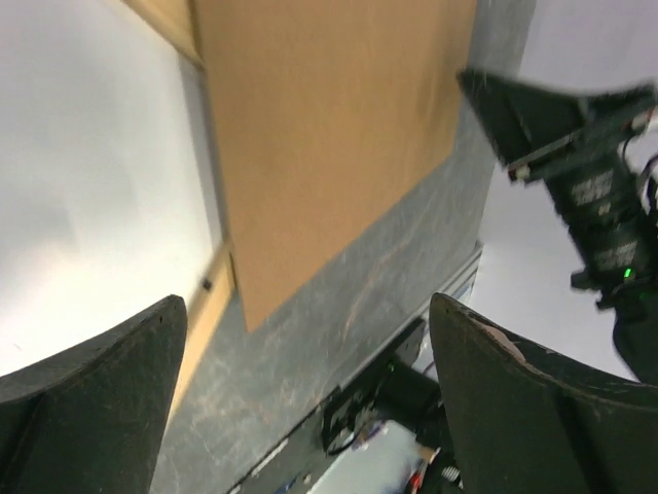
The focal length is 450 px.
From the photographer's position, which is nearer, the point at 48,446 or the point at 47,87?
the point at 48,446

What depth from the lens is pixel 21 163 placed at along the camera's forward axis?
14.2 cm

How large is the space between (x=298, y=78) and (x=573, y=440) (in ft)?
0.66

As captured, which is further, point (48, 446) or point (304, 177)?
point (304, 177)

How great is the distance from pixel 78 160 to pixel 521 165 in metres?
0.29

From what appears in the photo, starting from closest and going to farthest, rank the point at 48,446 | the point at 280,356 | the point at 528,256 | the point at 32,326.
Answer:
the point at 48,446
the point at 32,326
the point at 280,356
the point at 528,256

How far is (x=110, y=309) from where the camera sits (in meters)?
0.19

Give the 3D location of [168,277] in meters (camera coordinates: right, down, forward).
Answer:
(-0.077, 0.015, 0.209)

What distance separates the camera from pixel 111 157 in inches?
6.56

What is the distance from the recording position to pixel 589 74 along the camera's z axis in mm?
538

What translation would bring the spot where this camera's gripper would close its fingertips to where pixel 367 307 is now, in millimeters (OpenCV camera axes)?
(44, 38, 273)

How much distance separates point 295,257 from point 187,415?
0.375 feet

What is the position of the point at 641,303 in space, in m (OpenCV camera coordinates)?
(0.233, 0.042, 0.338)

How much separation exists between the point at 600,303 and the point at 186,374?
32.4cm

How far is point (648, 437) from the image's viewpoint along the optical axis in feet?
0.18

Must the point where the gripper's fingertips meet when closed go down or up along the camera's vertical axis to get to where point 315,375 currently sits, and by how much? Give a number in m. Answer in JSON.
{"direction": "down", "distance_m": 0.091}

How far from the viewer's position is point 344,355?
417mm

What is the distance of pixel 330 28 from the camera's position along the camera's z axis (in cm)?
23.2

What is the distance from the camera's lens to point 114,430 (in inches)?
3.62

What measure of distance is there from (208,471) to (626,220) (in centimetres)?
35.4

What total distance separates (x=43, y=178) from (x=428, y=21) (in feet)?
0.89

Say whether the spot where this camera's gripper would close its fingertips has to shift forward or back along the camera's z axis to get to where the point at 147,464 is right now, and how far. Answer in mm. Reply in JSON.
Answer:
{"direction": "back", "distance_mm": 38}

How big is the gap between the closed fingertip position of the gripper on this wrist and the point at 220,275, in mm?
93

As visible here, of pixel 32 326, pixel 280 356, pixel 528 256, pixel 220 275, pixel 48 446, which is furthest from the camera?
pixel 528 256

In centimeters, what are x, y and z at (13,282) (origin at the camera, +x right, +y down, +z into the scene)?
(-11.2, 1.3, 15.3)

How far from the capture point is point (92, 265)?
0.575 feet

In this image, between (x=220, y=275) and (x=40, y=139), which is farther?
(x=220, y=275)
